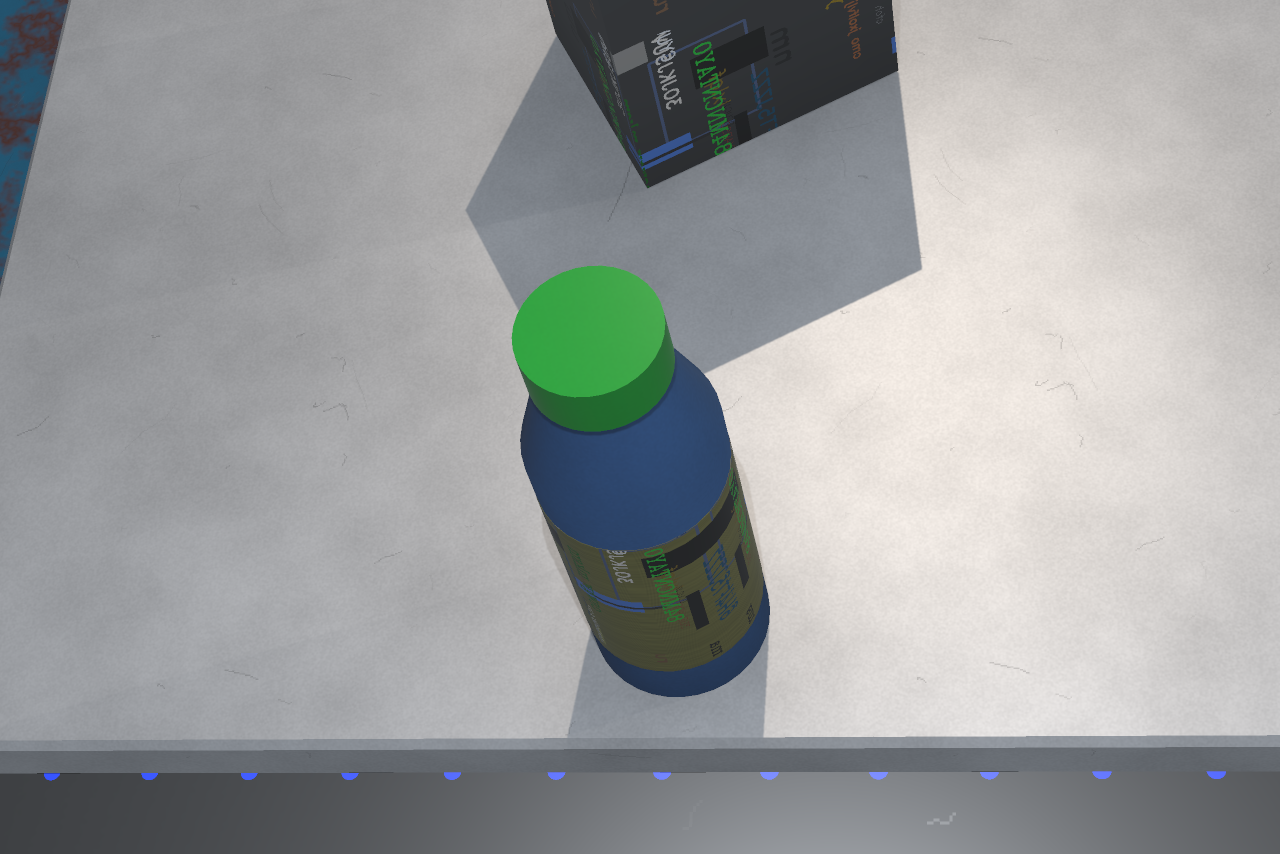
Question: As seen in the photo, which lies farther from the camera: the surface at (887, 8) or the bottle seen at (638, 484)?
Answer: the surface at (887, 8)

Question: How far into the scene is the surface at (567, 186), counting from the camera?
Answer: roughly 61.6 centimetres

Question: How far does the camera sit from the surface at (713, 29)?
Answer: roughly 57.2 centimetres

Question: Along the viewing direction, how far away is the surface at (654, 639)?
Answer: roughly 50.8 centimetres

